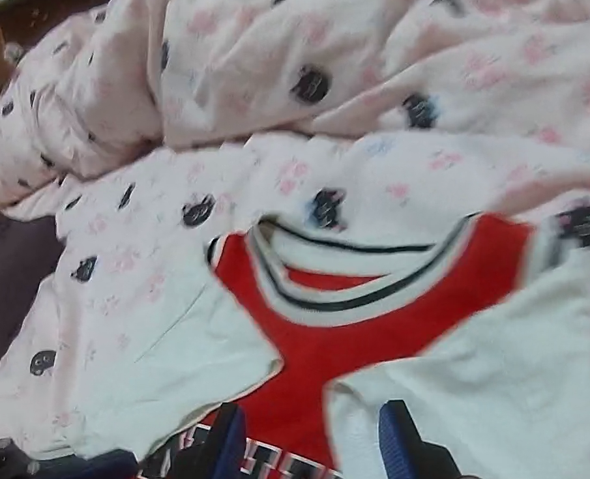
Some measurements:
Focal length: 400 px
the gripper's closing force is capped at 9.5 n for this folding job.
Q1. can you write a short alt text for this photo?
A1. a red and white shirt with its sleeves folded in lies on patterned pink bedding, with dark gripper fingers at the bottom edge.

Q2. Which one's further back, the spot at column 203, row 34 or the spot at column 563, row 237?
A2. the spot at column 203, row 34

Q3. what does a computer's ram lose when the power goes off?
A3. the data stored in it

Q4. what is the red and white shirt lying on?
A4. it's lying on pale pink bedding with a small cat-like print.

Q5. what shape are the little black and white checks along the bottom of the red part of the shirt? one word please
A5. square

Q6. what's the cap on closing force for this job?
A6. 9.5 n

